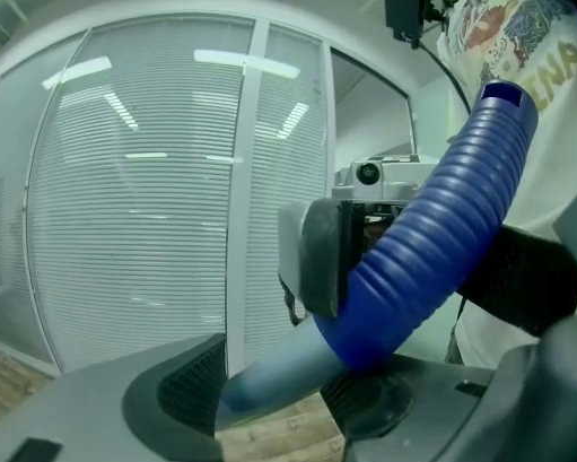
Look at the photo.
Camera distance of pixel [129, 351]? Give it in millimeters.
That's 530 mm.

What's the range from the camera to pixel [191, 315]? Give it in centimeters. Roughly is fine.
I'd estimate 67 cm.

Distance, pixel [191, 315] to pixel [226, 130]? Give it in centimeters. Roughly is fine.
Looks like 90 cm.

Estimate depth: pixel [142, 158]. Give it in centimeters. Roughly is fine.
Depth: 59 cm.

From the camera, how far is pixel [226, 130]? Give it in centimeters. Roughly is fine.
I'd say 73 cm.

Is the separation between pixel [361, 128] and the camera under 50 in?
nope

